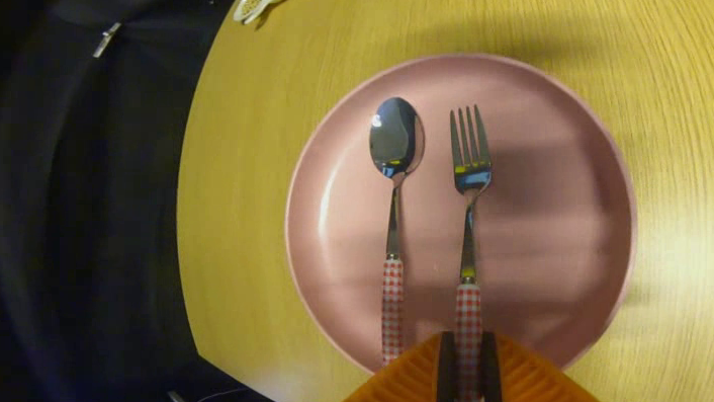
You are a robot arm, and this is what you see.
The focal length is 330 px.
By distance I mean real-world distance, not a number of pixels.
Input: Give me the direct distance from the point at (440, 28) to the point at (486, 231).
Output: roughly 173 mm
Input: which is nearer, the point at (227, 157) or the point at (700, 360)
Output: the point at (700, 360)
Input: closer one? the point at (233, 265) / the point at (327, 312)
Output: the point at (327, 312)
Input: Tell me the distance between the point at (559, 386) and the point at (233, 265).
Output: roughly 348 mm
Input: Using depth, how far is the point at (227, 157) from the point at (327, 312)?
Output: roughly 257 mm
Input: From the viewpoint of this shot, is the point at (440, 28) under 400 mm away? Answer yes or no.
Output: yes
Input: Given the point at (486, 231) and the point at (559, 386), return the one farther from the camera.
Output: the point at (486, 231)
